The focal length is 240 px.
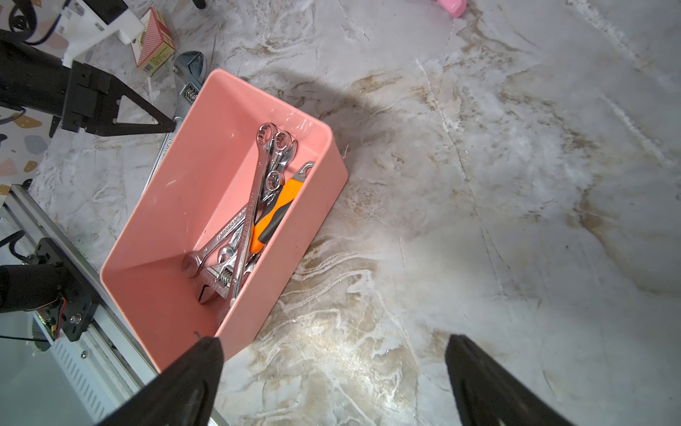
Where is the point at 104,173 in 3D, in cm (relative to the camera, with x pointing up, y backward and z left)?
(6.2, -41.2, 40.0)

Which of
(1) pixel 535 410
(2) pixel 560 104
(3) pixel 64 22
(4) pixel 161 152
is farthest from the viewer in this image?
(4) pixel 161 152

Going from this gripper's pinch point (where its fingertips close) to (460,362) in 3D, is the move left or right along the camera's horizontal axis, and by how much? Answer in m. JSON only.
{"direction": "right", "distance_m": 0.047}

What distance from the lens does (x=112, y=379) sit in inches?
12.79

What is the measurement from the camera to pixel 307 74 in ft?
0.990

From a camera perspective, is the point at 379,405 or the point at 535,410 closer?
the point at 535,410

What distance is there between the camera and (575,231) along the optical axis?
189 millimetres

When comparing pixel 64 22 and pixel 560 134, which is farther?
pixel 64 22

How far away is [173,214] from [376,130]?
0.244 meters

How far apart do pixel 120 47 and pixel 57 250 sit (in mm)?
371

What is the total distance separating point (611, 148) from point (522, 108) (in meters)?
0.070

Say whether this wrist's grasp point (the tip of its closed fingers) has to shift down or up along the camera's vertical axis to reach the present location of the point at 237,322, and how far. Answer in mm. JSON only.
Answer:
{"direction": "down", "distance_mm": 36}

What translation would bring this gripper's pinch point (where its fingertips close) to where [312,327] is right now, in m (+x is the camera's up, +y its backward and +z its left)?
(-0.061, -0.151, 0.025)

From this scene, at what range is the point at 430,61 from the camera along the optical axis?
25.1 centimetres

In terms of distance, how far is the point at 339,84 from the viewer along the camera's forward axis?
0.932 feet

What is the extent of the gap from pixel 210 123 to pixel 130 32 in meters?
0.143

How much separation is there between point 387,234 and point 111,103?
1.107ft

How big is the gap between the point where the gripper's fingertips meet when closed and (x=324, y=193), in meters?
0.142

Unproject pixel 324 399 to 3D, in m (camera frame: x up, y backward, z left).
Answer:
(-0.169, -0.231, 0.010)

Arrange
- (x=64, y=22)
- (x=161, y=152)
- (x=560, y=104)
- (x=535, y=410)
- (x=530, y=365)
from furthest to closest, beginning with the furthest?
(x=161, y=152) → (x=64, y=22) → (x=560, y=104) → (x=530, y=365) → (x=535, y=410)

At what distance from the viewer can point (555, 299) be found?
0.186 m

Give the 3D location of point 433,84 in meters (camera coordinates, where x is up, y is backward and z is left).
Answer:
(0.122, -0.246, -0.101)

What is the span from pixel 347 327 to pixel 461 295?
0.109 meters

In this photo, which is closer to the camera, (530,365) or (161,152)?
(530,365)

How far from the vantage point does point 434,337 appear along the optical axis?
209 mm

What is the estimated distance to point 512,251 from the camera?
201 mm

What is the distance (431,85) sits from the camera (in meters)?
0.247
